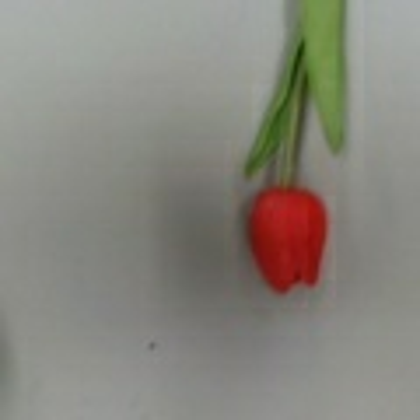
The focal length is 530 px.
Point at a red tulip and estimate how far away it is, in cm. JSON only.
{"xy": [288, 229], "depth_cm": 22.0}
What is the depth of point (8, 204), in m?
0.248
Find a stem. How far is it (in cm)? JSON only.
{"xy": [288, 173], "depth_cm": 23.1}
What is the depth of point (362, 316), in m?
0.256
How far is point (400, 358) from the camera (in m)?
0.260
